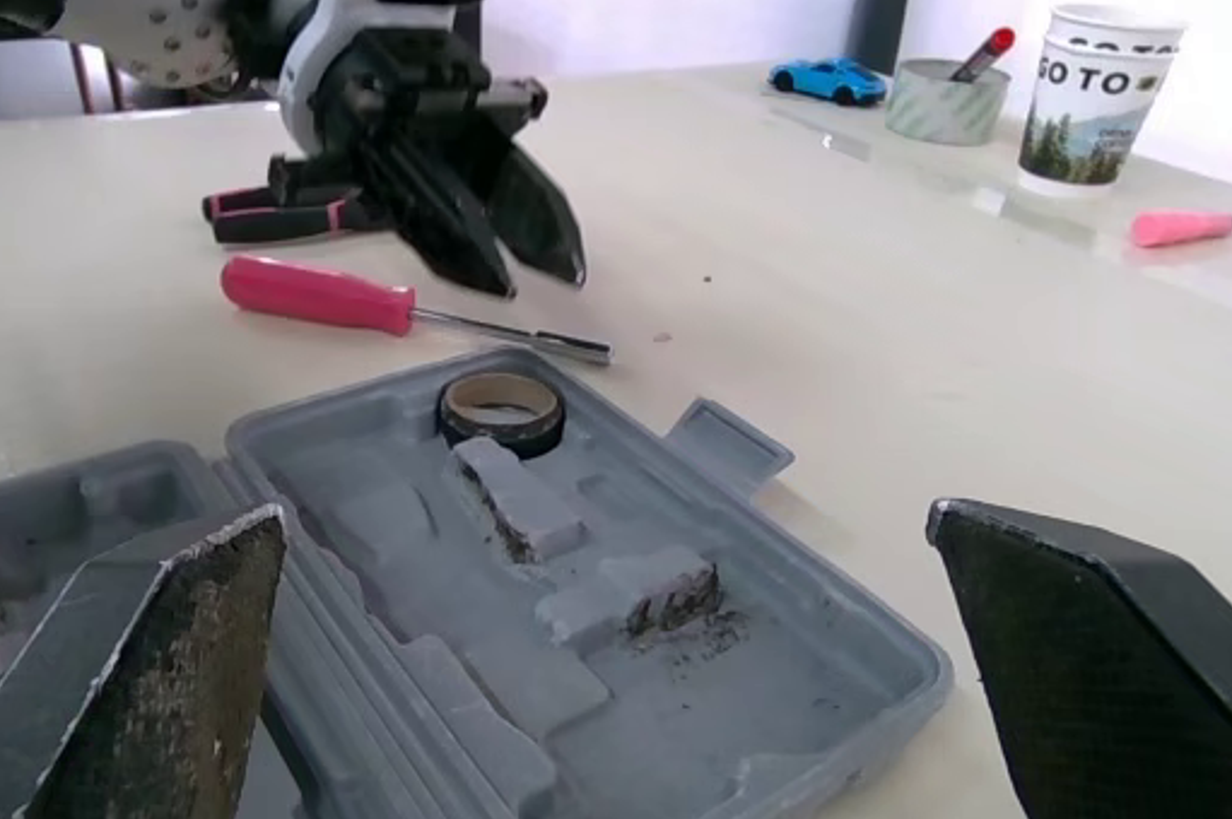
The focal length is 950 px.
### Please, the length of the tape roll?
approx. 4.2 centimeters

### Which is closest to the camera between the tape roll and the grey tool case?
the grey tool case

